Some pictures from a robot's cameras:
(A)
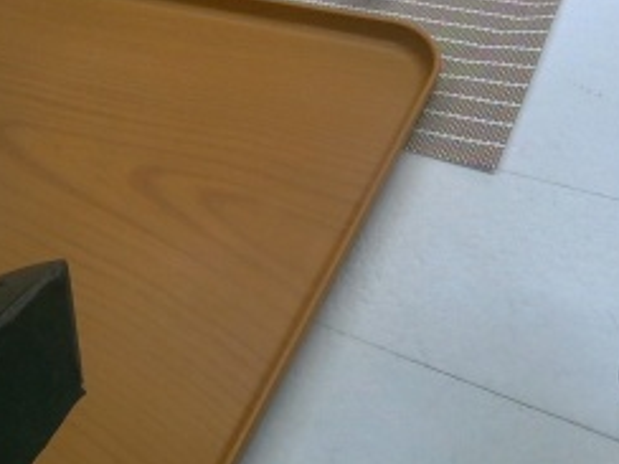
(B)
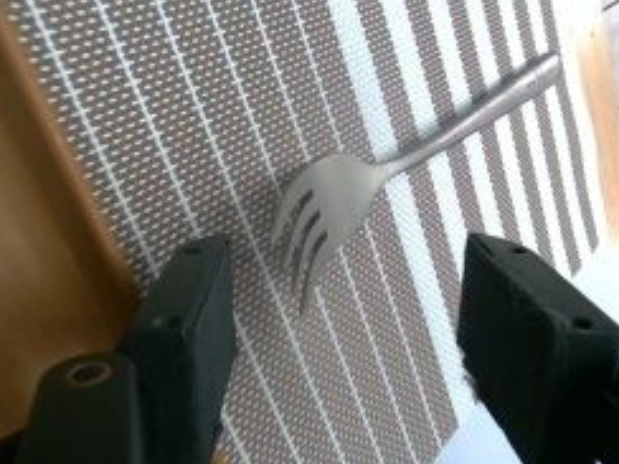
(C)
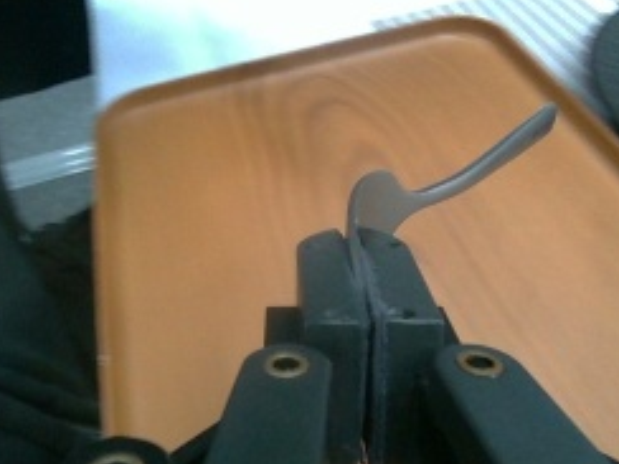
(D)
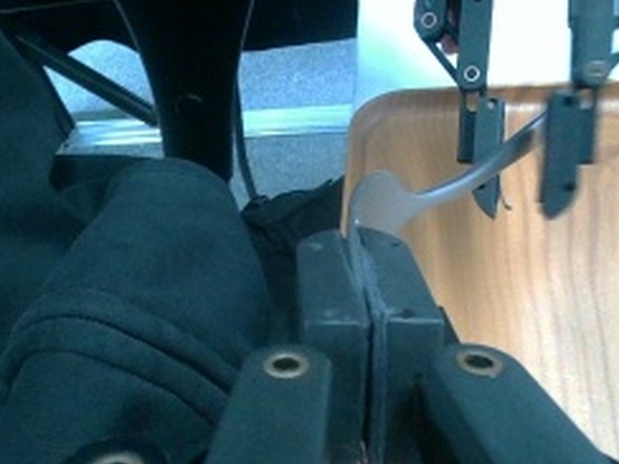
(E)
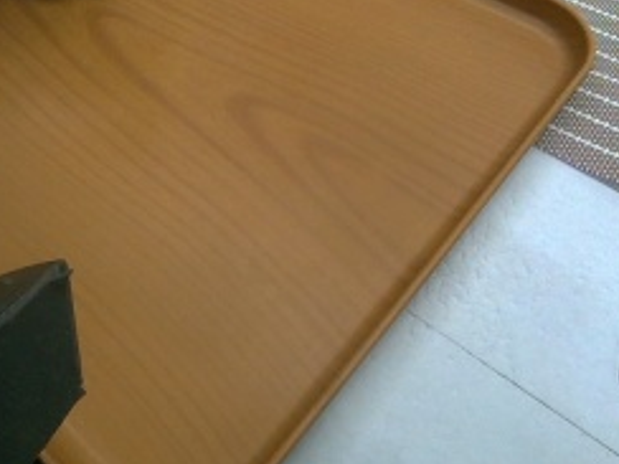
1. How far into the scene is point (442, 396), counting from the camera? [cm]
About 17.5 centimetres.
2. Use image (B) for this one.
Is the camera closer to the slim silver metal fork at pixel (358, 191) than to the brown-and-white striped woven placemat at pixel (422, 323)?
Yep.
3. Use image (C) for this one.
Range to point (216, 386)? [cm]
About 22.4 centimetres.
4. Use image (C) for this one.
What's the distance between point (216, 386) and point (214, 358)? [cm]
About 1.3 centimetres.
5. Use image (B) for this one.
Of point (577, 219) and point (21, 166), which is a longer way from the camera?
Point (577, 219).
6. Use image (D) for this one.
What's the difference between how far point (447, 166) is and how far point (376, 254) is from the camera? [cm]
About 19.1 centimetres.
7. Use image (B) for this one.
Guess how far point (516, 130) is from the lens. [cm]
About 21.1 centimetres.
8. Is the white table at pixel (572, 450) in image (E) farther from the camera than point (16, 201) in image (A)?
Nope.
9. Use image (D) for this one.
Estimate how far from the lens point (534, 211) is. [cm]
About 26.9 centimetres.
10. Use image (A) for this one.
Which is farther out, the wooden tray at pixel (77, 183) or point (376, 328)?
The wooden tray at pixel (77, 183).
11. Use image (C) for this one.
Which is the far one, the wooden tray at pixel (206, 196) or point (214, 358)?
The wooden tray at pixel (206, 196).
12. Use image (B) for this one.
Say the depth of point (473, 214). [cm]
About 19.3 centimetres.
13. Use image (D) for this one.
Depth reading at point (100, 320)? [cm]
About 18.8 centimetres.
